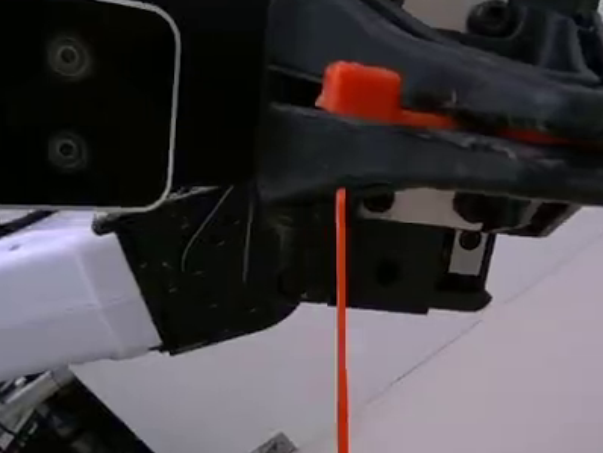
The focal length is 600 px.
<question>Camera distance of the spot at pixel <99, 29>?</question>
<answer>12.0 centimetres</answer>
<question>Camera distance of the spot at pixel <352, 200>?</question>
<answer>12.4 centimetres</answer>
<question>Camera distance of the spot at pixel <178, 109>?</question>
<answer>14.1 centimetres</answer>
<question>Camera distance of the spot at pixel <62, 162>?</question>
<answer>12.2 centimetres</answer>
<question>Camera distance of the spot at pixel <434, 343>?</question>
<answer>80.0 centimetres</answer>
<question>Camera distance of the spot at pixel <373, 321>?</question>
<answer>79.1 centimetres</answer>
